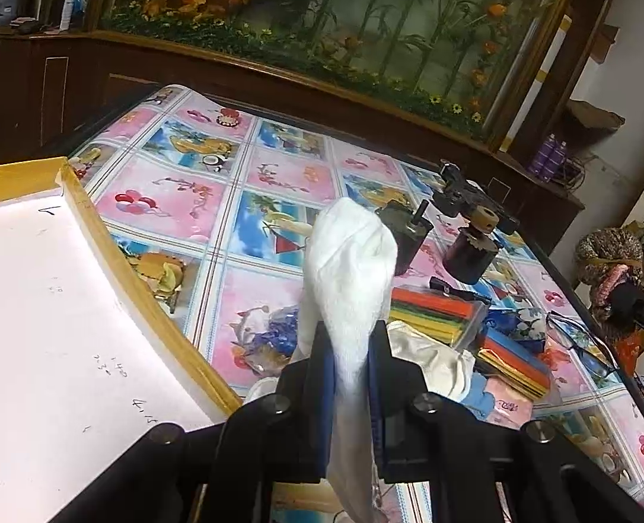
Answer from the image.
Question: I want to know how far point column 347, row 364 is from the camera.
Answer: 10.9 centimetres

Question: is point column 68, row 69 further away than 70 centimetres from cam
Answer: Yes

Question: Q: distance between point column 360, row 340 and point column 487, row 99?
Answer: 167.6 centimetres

